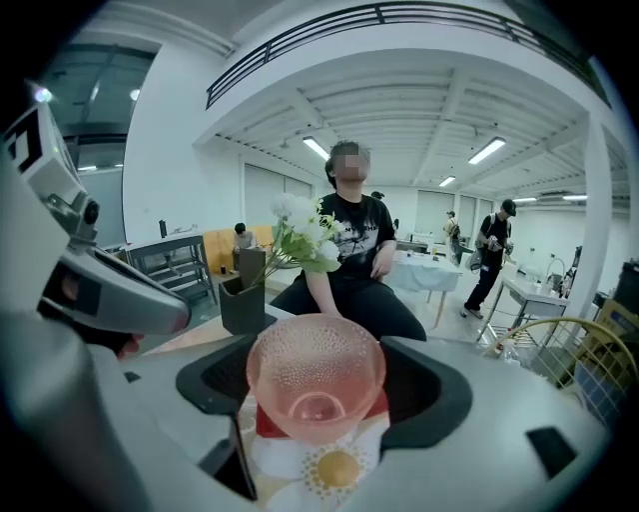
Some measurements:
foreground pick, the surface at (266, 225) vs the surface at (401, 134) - the surface at (401, 134)
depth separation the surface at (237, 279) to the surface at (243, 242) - 2.16m
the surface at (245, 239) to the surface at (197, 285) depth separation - 0.96m
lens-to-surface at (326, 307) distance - 0.57m
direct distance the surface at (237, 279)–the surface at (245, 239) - 2.46m
